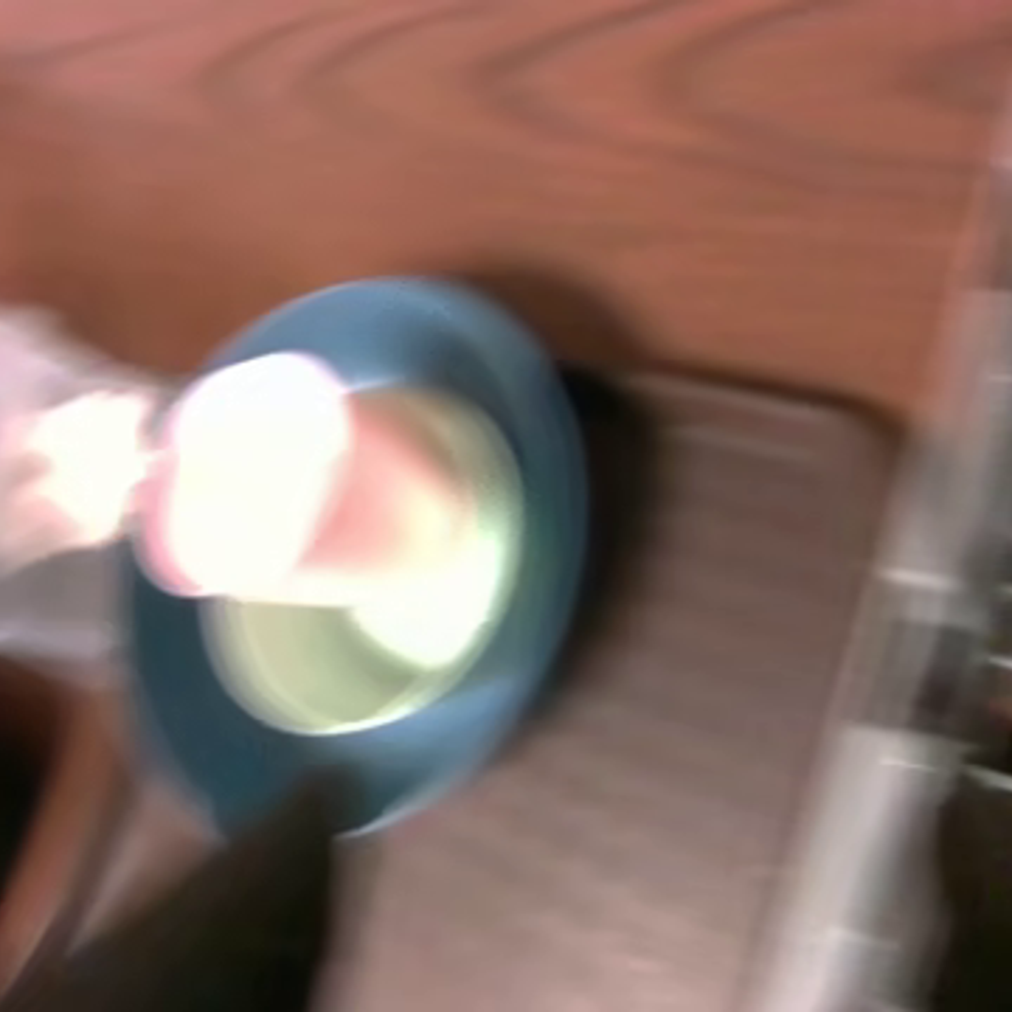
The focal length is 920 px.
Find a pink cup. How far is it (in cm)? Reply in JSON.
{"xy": [302, 496], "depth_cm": 27.0}
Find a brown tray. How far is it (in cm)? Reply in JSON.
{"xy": [569, 895], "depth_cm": 30.0}
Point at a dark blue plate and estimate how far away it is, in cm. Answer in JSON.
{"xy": [414, 333], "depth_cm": 35.3}
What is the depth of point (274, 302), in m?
0.440
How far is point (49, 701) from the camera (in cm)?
43.5
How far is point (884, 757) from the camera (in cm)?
18.0
